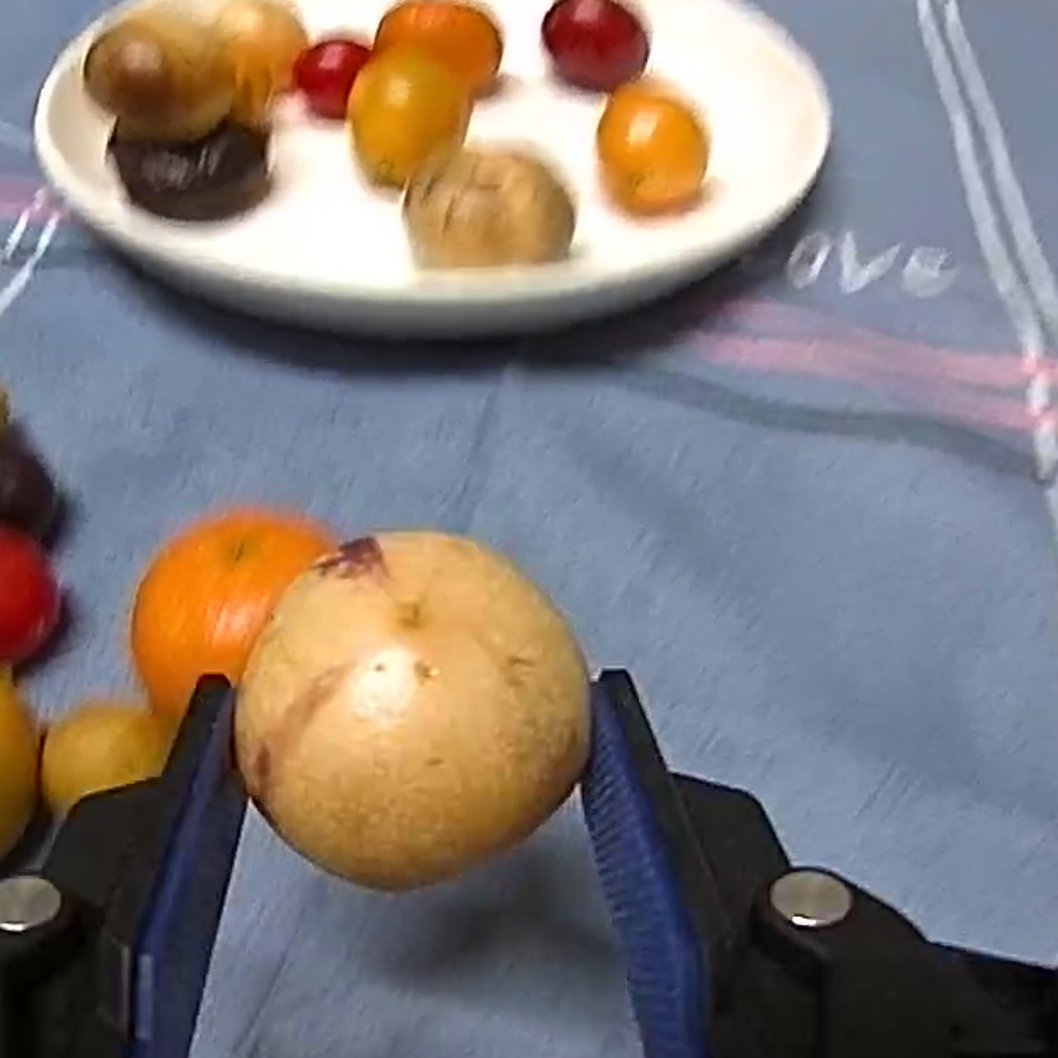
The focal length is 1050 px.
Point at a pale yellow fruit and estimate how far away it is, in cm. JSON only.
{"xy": [414, 707], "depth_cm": 10.1}
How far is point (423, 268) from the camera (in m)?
0.27
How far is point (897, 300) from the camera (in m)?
0.27
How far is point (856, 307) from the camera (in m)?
0.27
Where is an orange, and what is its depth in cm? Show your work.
Position in the image: (215, 605)
Edge pixels: (143, 690), (275, 510)
Apparent size = sqrt((275 - 143)^2 + (690 - 510)^2) = 223 px
Physical size: about 4.0 cm
Depth = focal length * physical size / apparent size = 1050 * 4.0 / 223 = 18.8 cm
